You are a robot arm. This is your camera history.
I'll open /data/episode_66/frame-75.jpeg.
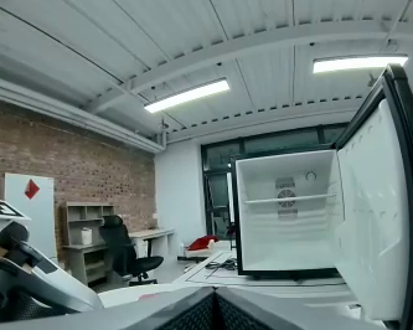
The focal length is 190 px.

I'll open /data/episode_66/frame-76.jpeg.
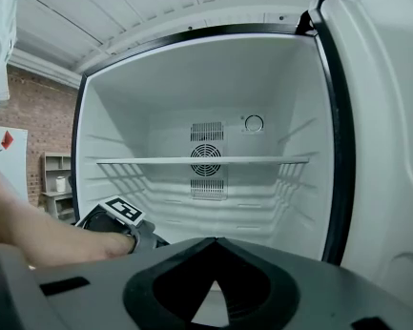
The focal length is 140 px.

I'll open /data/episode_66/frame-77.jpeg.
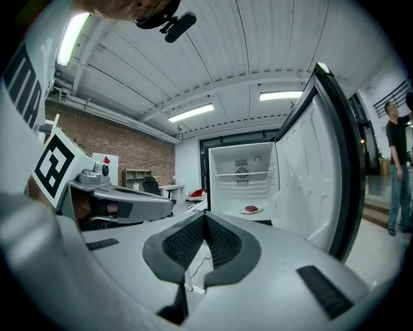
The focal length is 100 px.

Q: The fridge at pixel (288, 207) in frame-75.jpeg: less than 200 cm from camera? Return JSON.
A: {"answer": true}
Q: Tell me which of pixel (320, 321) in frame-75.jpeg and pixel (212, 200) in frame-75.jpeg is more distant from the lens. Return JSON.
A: {"answer": "pixel (212, 200) in frame-75.jpeg"}
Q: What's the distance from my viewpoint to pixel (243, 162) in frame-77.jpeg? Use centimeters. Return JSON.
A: {"answer_cm": 70}
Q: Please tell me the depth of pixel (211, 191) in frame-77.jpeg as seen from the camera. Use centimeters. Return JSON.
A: {"answer_cm": 55}
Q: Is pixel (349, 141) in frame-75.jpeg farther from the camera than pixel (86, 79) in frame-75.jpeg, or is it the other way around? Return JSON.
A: {"answer": "pixel (86, 79) in frame-75.jpeg"}
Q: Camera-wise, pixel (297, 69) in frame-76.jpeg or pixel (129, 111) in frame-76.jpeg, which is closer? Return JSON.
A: {"answer": "pixel (297, 69) in frame-76.jpeg"}
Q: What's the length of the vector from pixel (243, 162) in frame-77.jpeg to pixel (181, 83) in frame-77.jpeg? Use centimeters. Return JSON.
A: {"answer_cm": 203}
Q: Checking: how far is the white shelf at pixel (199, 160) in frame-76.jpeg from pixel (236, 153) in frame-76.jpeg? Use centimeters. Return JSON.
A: {"answer_cm": 18}
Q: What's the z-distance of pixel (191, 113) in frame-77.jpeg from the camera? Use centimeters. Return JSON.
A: {"answer_cm": 213}
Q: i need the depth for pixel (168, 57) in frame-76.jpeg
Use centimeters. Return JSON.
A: {"answer_cm": 18}
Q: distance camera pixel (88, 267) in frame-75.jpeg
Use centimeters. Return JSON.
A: {"answer_cm": 223}
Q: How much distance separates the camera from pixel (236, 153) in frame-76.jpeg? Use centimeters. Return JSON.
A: {"answer_cm": 35}
